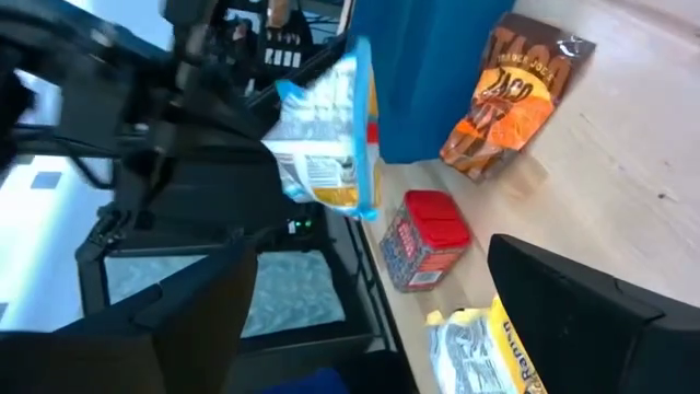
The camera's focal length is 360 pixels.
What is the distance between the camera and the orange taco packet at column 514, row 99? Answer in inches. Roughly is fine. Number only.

10

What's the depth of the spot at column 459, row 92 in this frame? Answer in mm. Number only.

298

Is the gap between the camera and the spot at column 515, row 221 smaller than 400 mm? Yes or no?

Yes

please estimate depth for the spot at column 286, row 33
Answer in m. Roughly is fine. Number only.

1.54

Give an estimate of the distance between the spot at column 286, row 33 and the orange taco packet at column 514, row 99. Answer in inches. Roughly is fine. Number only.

58

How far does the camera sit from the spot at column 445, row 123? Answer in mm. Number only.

314

